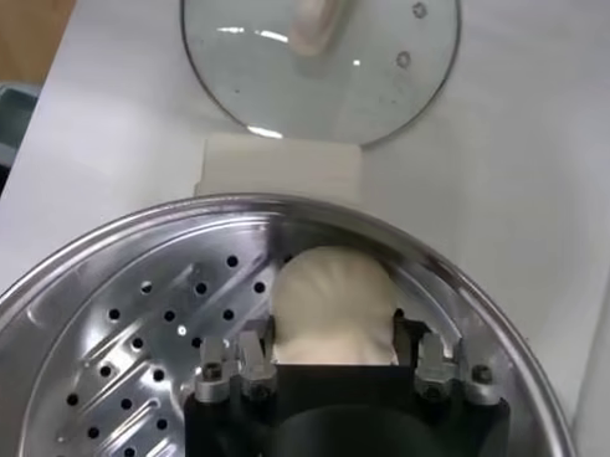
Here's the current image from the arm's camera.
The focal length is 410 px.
Question: The cream-white baozi near 333,304 is how far from the camera? [centimeters] Round it.
Answer: 23

Question: Tell me if the point at 109,68 is nearer to the camera than 30 cm. Write 1 for yes and 0 for no.
Answer: 0

Question: Report the depth value at the point at 95,68. [centimeters] Round it.
Answer: 41

Question: depth of the point at 50,181
[centimeters] Round it.
Answer: 40

